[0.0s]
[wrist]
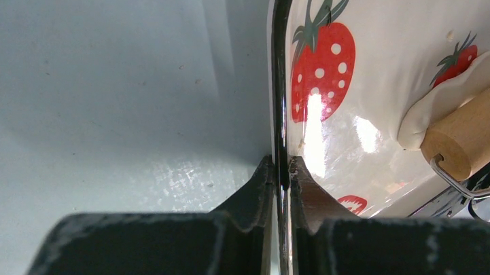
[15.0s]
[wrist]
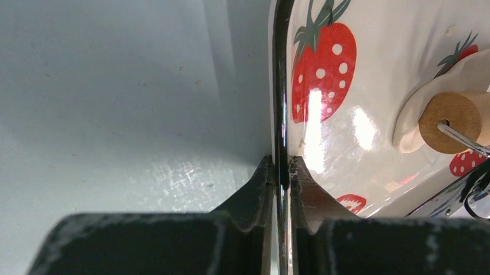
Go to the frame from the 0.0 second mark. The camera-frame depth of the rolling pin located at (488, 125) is 7.4 inches.
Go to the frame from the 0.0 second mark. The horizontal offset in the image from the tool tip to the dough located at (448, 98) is 4.5 inches to the right.
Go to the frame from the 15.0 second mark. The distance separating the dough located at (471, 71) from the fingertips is 6.2 inches.
